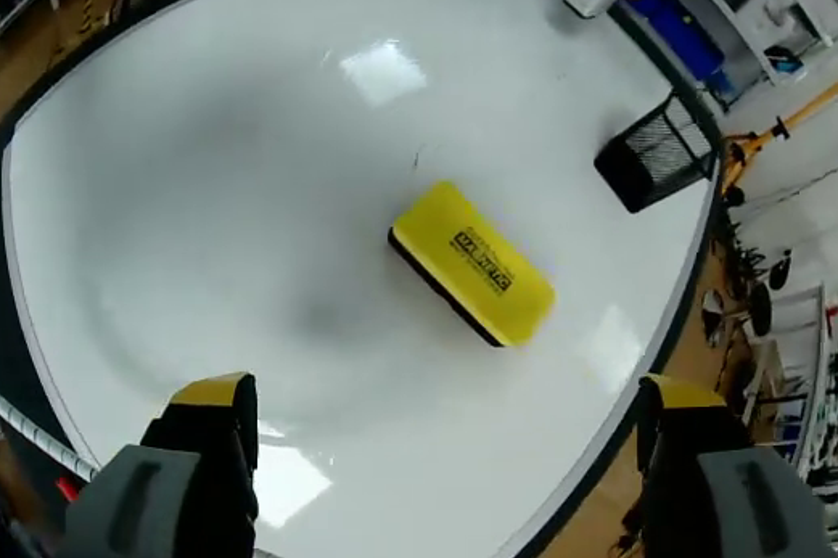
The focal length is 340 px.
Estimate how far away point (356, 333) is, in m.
0.19
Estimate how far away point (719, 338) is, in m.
1.52
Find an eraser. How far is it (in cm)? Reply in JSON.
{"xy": [472, 262], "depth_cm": 20.2}
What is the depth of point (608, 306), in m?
0.26
